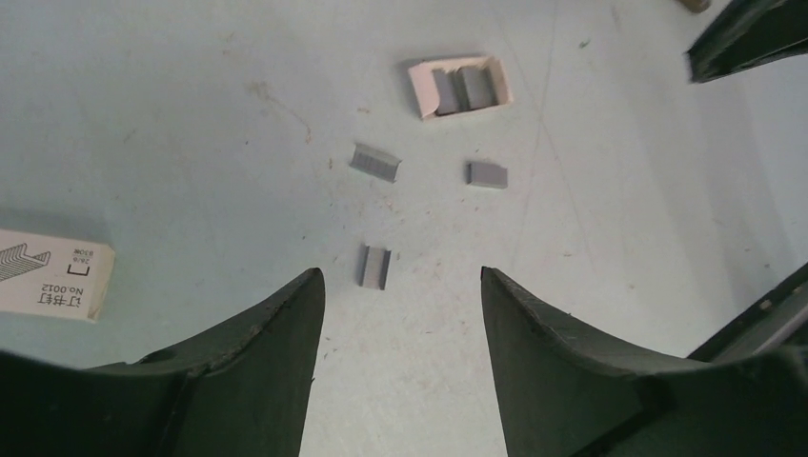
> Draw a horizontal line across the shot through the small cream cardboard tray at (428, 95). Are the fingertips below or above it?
below
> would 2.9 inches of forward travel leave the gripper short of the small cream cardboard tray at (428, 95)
yep
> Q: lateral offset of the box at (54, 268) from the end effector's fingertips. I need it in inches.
5 inches left
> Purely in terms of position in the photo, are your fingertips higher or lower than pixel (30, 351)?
higher
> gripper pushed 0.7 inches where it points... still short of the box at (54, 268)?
nope
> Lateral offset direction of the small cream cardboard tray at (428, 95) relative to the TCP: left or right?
right
